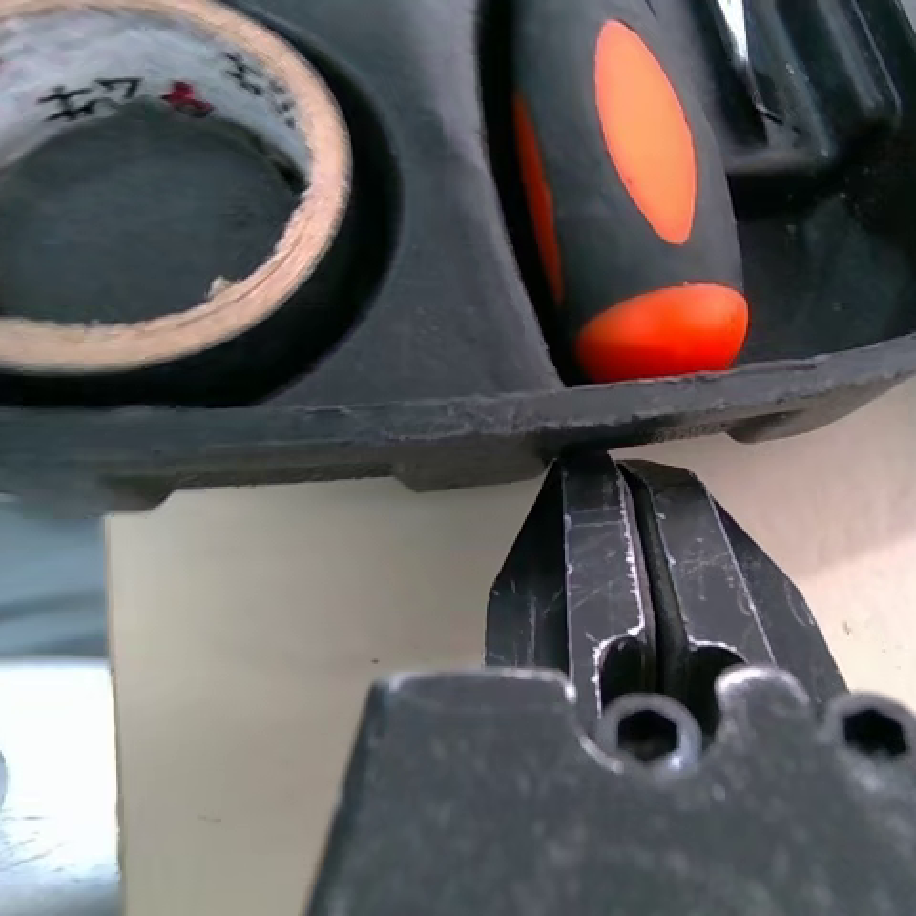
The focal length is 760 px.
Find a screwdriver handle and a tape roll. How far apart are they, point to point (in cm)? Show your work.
Screwdriver handle: pixel (624, 182), depth ~ 9.3 cm
Tape roll: pixel (48, 65), depth ~ 8.9 cm
Gap across the image ~ 7.0 cm
Depth gap = 9.3 - 8.9 = 0.4 cm
Distance = sqrt(gap across the image**2 + depth gap**2) = sqrt(7.0**2 + 0.4**2) = 7.0 cm
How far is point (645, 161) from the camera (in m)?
0.094
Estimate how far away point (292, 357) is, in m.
0.084
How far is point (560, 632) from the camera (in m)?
0.066
